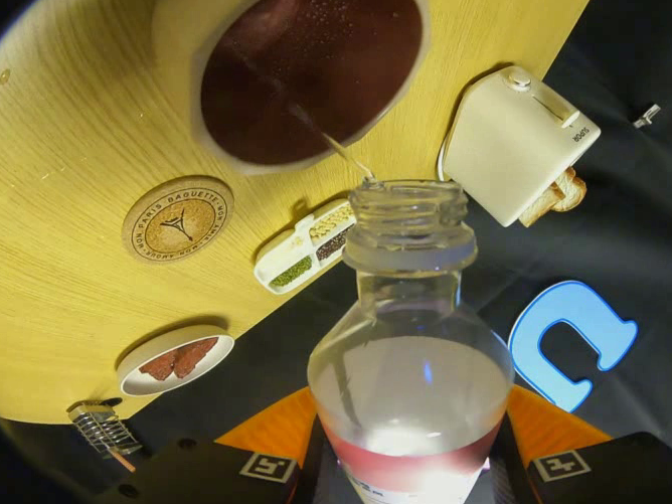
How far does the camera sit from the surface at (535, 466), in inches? about 2.2 inches
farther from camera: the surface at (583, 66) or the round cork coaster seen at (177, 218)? the surface at (583, 66)
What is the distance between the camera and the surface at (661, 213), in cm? about 55.9 centimetres
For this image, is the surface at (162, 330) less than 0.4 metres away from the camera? yes
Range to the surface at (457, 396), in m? about 0.076 metres
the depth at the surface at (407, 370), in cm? about 8.1 centimetres
